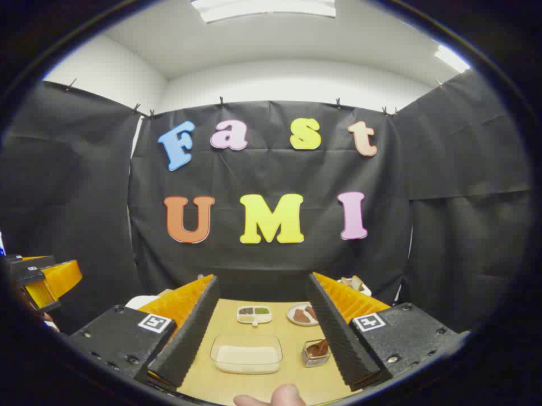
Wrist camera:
Give me the depth of point (170,170). -> around 988 millimeters
Camera distance of point (239,172)? -> around 1082 millimeters
Which of point (278,108) or the divided white tray seen at (254,314) is the shorter distance from the camera? -> the divided white tray seen at (254,314)
how much further back is point (362,126) compared to point (113,217) -> around 362 millimeters
Along the viewing direction, how far away is point (167,246)? -> around 937 millimeters
Give me the range from the camera to point (230,207). -> around 1048 millimeters
Compute the norm of the vector from the divided white tray seen at (254,314) to point (113,217). -> around 1019 millimeters
